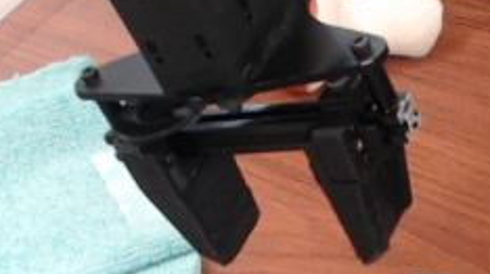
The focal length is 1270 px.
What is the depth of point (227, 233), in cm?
39.3
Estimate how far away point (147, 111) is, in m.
0.367
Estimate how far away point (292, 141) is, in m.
0.353
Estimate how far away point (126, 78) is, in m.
0.362
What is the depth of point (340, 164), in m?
0.339
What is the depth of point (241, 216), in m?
0.400
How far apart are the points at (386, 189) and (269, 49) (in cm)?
5.4
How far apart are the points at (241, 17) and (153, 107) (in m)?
0.050
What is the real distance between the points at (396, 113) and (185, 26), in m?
0.059
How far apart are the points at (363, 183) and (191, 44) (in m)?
0.058
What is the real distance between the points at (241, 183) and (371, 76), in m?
0.087
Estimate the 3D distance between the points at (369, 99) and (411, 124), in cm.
1.3
